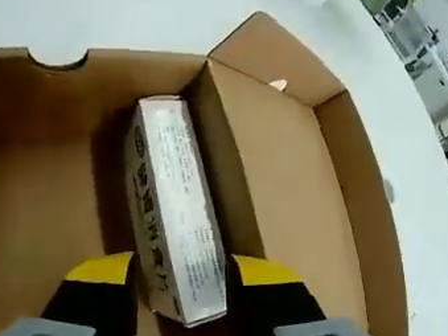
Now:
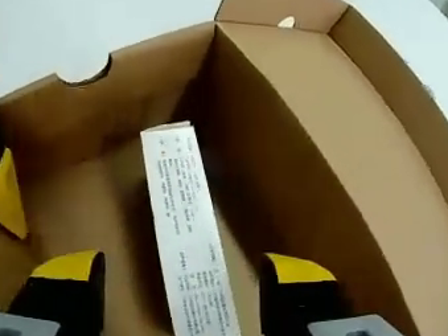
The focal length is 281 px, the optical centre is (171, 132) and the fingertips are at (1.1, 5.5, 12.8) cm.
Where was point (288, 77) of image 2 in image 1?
[255, 137]
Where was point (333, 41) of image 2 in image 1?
[315, 117]
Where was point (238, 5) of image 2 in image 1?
[236, 51]
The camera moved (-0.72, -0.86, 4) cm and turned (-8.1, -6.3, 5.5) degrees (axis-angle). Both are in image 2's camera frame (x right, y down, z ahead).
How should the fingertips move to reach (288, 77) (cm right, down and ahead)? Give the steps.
In image 1: (255, 137)
Lens distortion: too large to triangulate
Estimated depth ≈ 13.8 cm
Right of the camera ≈ 6.2 cm
Down from the camera ≈ -3.0 cm
From the fingertips = (right, down, depth) - fingertips = (6.2, -3.0, 13.8) - (1.1, 5.5, 12.8) = (5.1, -8.5, 1.0) cm
Is that point where the fingertips would close? no
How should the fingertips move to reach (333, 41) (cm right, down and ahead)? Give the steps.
In image 1: (315, 117)
Lens distortion: too large to triangulate
Estimated depth ≈ 21.6 cm
Right of the camera ≈ 14.8 cm
Down from the camera ≈ -8.3 cm
From the fingertips = (right, down, depth) - fingertips = (14.8, -8.3, 21.6) - (1.1, 5.5, 12.8) = (13.7, -13.8, 8.8) cm
Is that point where the fingertips would close? no
